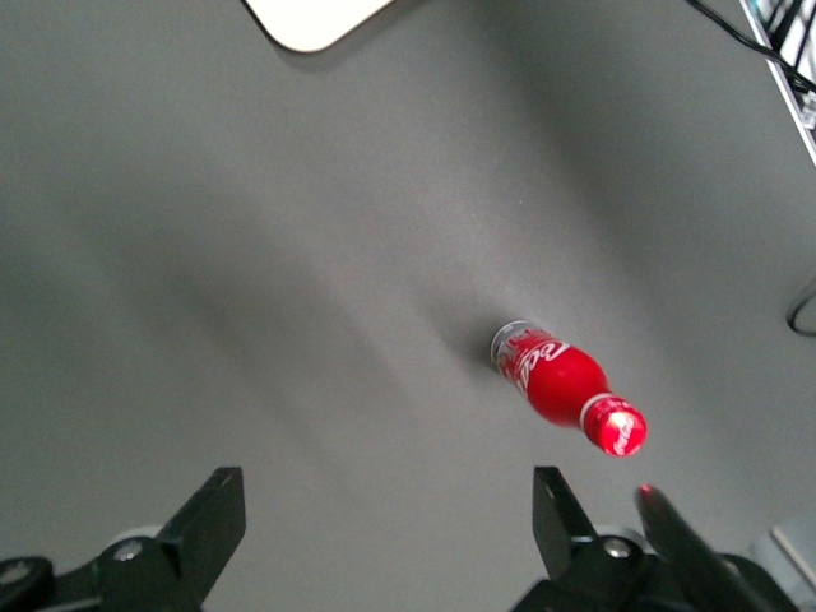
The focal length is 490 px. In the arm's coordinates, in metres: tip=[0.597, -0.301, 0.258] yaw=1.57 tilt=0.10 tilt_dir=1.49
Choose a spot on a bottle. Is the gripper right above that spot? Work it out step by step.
Bottle: pixel (559, 379)
Going straight down, the gripper lands at: (373, 331)
Gap right in the image ≈ 0.107 m
Gap up in the image ≈ -0.010 m
Image right, in the arm's axes = (cos(yaw), sin(yaw)) = (cos(1.57), sin(1.57)) = (0.001, 1.000)
Image up, in the arm's axes = (-sin(yaw), cos(yaw)) = (-1.000, 0.001)
Move = gap right * image right + gap up * image up = 0.107 * (0.001, 1.000) + (-0.010) * (-1.000, 0.001) = (0.010, 0.107) m
New position = tip + move = (0.597, -0.301) + (0.010, 0.107) = (0.607, -0.194) m
Length of the move = sqrt(0.010^2 + 0.107^2) = 0.107 m
Lined up (within 0.02 m)? 0.107 >= 0.02, so no
